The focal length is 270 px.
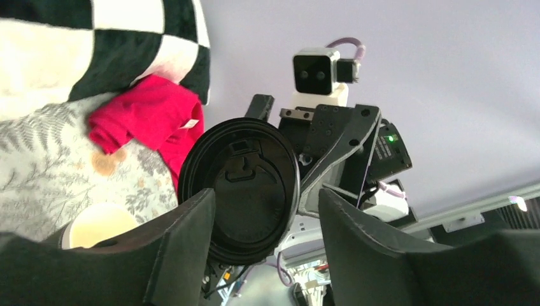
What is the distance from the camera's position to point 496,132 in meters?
0.730

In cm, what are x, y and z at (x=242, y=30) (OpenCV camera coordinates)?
(-8.4, -36.3, 78.9)

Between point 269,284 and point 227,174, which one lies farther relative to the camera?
point 269,284

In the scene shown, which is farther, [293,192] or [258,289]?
[258,289]

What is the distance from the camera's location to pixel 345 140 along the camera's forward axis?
0.213 metres

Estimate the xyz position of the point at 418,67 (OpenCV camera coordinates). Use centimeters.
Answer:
(39.2, -23.5, 72.1)

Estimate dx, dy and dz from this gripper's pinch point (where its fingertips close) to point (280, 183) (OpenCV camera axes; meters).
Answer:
(0.008, -0.001, 0.028)

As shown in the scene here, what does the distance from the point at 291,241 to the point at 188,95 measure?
15.13 inches

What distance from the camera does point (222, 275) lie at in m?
0.605

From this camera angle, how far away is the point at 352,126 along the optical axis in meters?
0.222

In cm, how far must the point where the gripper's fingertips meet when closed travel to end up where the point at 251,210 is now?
3.9

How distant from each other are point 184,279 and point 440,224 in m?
0.931

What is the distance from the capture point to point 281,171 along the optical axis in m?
0.177

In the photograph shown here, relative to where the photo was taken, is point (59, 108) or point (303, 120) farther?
point (59, 108)

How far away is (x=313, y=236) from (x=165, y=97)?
420 mm

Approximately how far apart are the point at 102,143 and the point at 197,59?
0.299 meters

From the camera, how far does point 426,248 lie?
0.205 feet

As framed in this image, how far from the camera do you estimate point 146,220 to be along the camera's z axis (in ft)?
1.616

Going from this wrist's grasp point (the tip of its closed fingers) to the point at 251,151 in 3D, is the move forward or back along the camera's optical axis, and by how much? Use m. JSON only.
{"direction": "forward", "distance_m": 0.039}

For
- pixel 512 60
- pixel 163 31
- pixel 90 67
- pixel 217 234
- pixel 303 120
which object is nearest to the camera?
pixel 217 234

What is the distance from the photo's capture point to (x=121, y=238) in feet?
0.260

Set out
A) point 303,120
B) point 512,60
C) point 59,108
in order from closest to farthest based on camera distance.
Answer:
point 303,120 → point 59,108 → point 512,60

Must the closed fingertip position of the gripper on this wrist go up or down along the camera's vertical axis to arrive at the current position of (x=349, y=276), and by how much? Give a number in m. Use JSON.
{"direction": "down", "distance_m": 0.020}

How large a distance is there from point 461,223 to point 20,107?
113.3 cm

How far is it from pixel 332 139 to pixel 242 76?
25.15 inches

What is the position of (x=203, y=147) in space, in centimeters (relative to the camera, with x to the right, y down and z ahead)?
(-4.7, -0.6, 19.1)

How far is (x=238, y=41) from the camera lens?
0.800 metres
